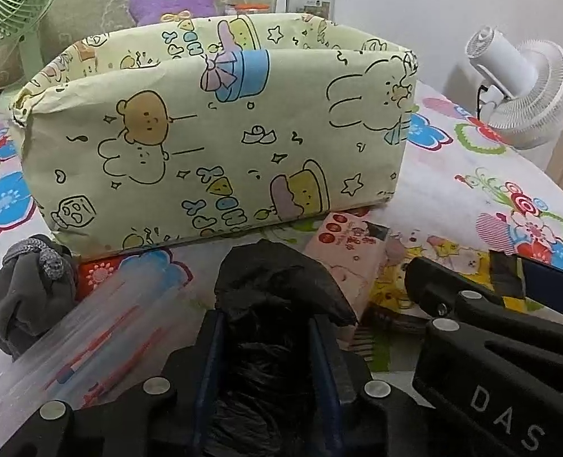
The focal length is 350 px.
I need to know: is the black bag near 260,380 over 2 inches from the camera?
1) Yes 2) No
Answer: 1
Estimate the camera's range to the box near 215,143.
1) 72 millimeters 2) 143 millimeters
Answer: 2
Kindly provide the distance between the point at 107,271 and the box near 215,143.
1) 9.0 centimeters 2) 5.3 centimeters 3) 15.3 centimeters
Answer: 1
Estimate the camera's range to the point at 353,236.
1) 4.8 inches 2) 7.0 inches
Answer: 2
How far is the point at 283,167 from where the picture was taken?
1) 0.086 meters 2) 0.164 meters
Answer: 2
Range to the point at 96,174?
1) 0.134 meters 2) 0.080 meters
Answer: 1
